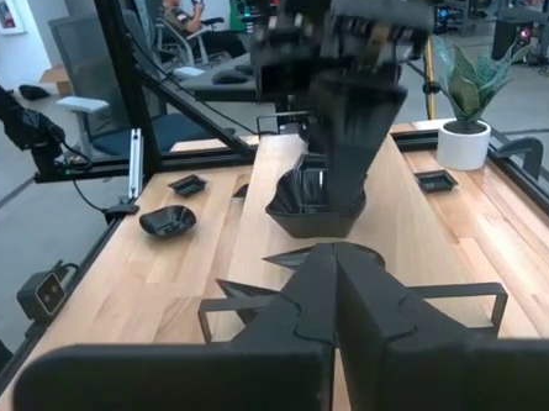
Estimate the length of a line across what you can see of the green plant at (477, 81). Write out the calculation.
Actual size ~ 13.4 cm
Edges: (472, 128), (480, 54)
Apparent size = sqrt((480 - 472)**2 + (128 - 54)**2) = 74 px
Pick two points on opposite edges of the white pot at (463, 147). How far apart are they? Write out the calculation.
Actual size ~ 9.0 cm
Edges: (438, 145), (487, 145)
Apparent size = 487 - 438 = 49 px
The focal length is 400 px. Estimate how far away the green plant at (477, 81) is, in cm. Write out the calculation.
Depth = focal length * actual size / apparent size = 400 * 13.4 / 74 = 72.4 cm
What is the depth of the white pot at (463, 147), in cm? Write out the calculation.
Depth = focal length * actual size / apparent size = 400 * 9.0 / 49 = 73.5 cm
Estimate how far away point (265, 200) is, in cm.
44.4
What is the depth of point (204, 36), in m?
4.614
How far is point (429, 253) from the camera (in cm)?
34.7
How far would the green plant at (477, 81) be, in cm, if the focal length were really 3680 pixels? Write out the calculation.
Depth = focal length * actual size / apparent size = 3680 * 13.4 / 74 = 666.4 cm
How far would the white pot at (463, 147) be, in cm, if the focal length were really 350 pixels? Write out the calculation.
Depth = focal length * actual size / apparent size = 350 * 9.0 / 49 = 64.3 cm
